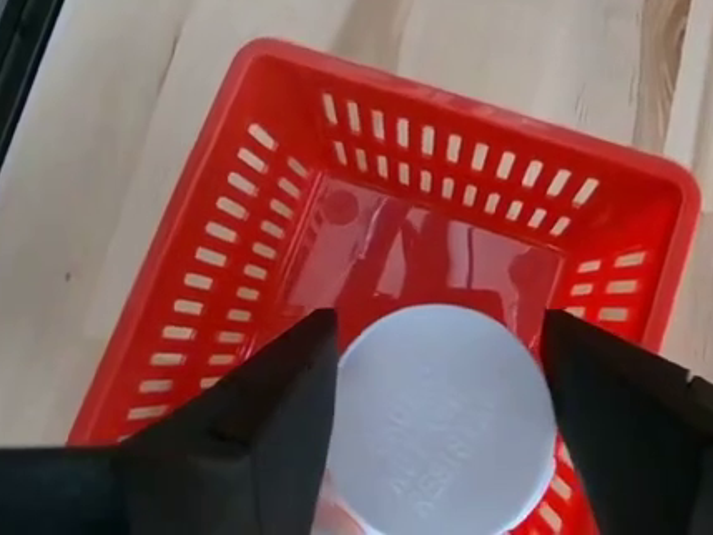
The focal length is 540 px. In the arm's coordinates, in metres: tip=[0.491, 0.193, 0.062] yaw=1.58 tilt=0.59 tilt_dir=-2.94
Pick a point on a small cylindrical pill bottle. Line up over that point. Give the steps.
Small cylindrical pill bottle: at (441, 421)
Spot straight below the gripper: (449, 328)
Gap right in the picture ≈ 0.000 m
Gap up in the picture ≈ -0.014 m
Picture right, in the arm's axes = (cos(yaw), sin(yaw)) = (cos(1.58), sin(1.58)) = (-0.009, 1.000)
Picture up, in the arm's axes = (-sin(yaw), cos(yaw)) = (-1.000, -0.009)
Move = gap right × picture right + gap up × picture up = 0.000 × (-0.009, 1.000) + (-0.014) × (-1.000, -0.009) = (0.014, 0.000) m
Goal = tip + move = (0.491, 0.193) + (0.014, 0.000) = (0.505, 0.193) m
Length of the move = √(0.014² + 0.000²) = 0.014 m
Already lined up (within 0.02 m)? 0.014 < 0.02, so yes
